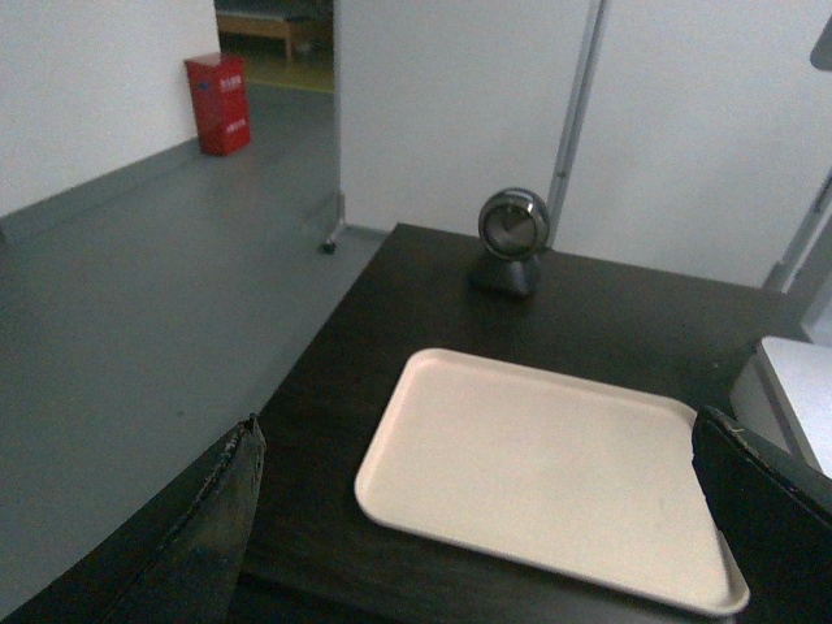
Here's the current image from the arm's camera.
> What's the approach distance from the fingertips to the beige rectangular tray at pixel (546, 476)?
Approximately 24.8 cm.
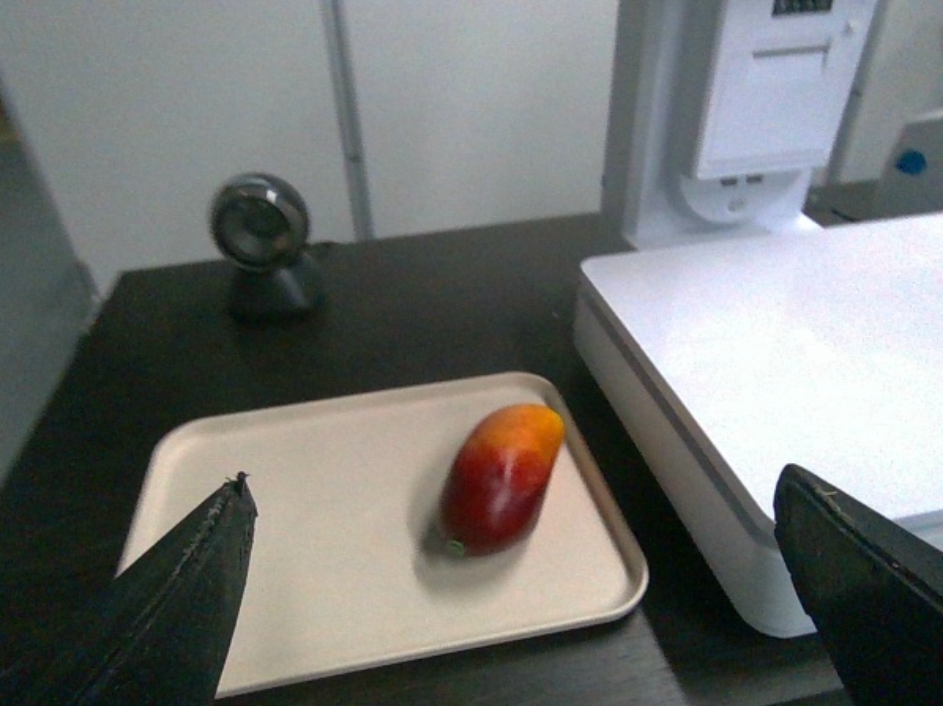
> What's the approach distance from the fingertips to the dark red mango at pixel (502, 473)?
Approximately 20.4 cm.
